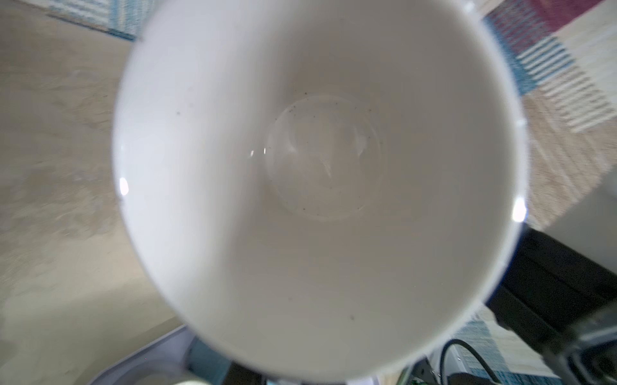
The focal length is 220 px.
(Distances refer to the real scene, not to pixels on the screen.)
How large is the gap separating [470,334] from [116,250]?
2.905 ft

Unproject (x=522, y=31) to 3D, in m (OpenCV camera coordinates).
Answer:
(0.537, -0.342, 0.512)

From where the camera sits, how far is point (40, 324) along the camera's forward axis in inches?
7.70

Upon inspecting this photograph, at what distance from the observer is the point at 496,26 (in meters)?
0.536

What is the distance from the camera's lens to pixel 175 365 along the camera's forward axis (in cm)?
23.9

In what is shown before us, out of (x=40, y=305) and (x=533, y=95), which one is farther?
(x=533, y=95)

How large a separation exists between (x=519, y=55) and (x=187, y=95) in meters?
0.783

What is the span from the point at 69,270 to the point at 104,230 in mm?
46

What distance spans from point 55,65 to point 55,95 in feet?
0.150

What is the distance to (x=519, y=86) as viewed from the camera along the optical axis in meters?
0.531

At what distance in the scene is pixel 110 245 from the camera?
0.247 meters

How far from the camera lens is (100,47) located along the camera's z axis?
13.01 inches

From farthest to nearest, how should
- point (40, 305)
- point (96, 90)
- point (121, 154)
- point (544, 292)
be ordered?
point (96, 90) → point (40, 305) → point (544, 292) → point (121, 154)

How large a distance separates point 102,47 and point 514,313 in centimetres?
57.2

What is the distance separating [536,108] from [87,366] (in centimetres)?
89.9

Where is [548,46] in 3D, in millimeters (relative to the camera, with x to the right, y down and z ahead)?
(576, -297, 493)

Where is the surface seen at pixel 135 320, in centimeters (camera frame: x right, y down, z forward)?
(-17.5, 13.8, 23.5)

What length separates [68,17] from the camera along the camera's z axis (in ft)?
1.075

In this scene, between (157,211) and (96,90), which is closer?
(157,211)

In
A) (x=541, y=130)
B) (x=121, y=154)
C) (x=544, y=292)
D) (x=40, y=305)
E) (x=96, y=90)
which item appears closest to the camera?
(x=121, y=154)

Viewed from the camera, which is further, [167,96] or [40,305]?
[40,305]

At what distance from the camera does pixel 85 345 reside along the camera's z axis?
207 mm

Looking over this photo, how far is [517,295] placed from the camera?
0.165 m
